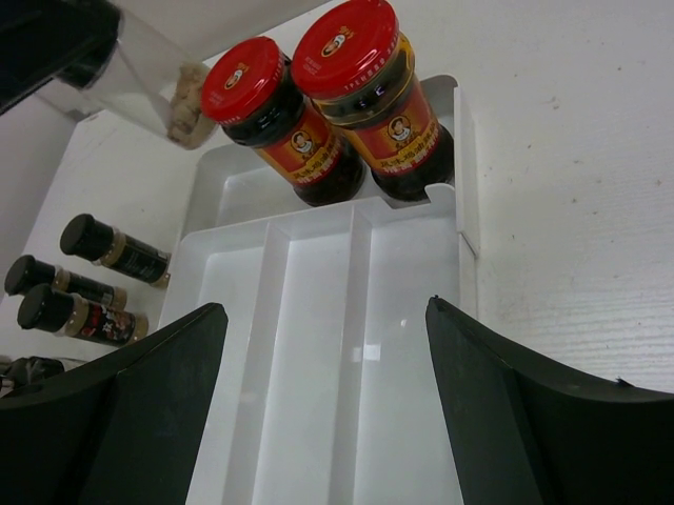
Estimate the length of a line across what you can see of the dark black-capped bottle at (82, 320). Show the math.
True span ≈ 3.5 cm
Endpoints: (79, 338), (87, 299)
Apparent span = √((87 − 79)² + (338 − 299)²) = 40 px
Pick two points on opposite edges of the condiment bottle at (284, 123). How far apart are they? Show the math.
True span ≈ 14.1 cm
Endpoints: (220, 59), (354, 193)
Apparent span = √((354 − 220)² + (193 − 59)²) = 190 px
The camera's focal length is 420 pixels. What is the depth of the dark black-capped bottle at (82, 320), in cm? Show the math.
Distance = focal length × true span / apparent span = 420 × 3.5 / 40 = 36.8 cm
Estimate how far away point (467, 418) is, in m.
0.104
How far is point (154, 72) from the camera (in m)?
0.274
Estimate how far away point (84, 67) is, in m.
0.245
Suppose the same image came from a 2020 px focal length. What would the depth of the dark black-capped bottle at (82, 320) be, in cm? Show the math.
Distance = focal length × true span / apparent span = 2020 × 3.5 / 40 = 176.8 cm
